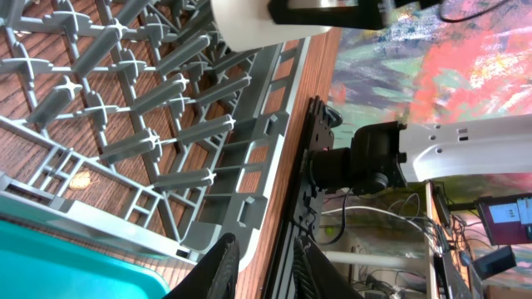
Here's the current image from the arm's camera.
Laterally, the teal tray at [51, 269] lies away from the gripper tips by 159 mm left.
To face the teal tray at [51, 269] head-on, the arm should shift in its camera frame down.
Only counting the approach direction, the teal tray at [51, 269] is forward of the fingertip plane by 68 mm.
